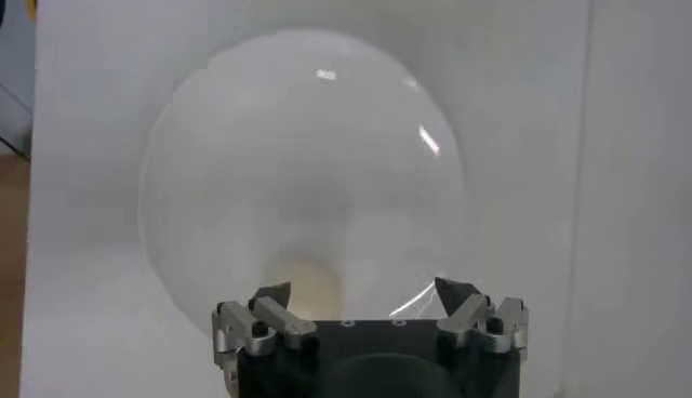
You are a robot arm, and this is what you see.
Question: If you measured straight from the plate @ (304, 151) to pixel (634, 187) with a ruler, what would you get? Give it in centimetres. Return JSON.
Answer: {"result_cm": 46.1}

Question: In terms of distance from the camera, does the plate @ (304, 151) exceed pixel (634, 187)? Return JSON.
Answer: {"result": false}

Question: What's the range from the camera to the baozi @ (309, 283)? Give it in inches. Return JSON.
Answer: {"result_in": 14.0}

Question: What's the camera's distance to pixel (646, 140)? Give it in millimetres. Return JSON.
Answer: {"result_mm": 491}

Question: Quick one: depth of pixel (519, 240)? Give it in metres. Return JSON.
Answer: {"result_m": 0.438}

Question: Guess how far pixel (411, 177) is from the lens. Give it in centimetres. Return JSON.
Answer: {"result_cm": 38.2}

